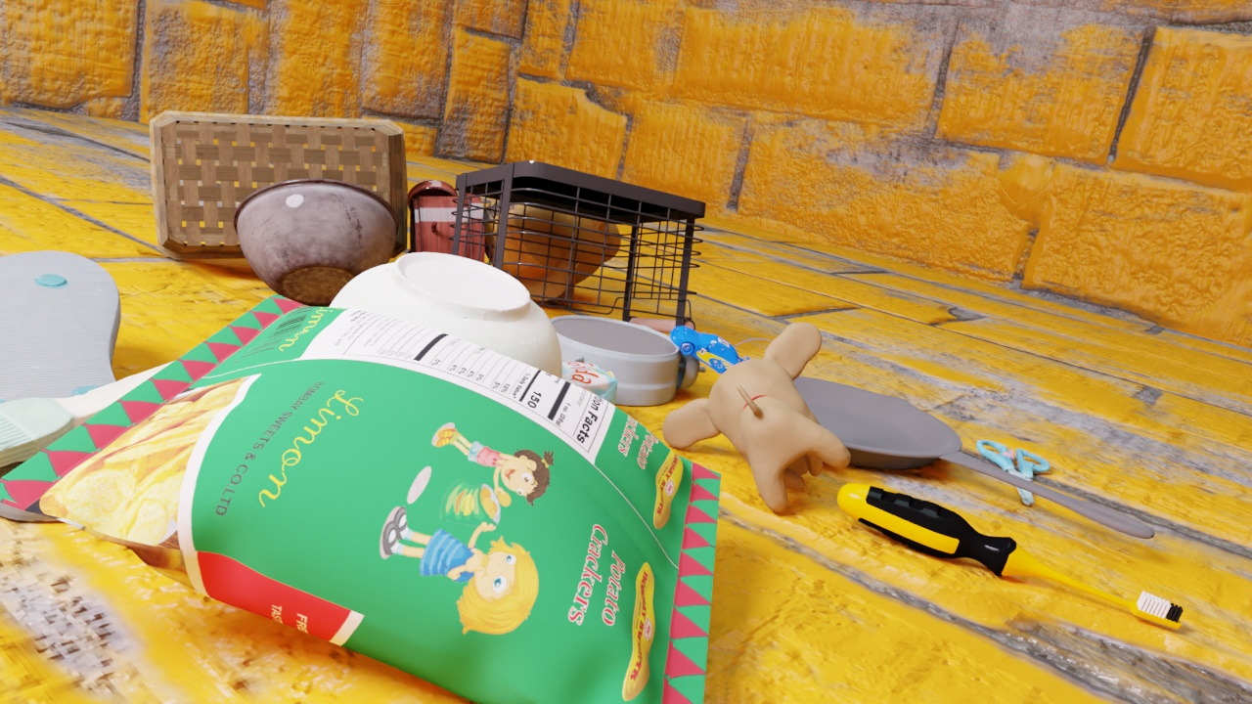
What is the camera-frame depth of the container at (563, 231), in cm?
88.0
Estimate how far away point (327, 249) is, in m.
0.790
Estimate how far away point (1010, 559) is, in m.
0.515
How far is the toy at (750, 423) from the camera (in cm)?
59.6
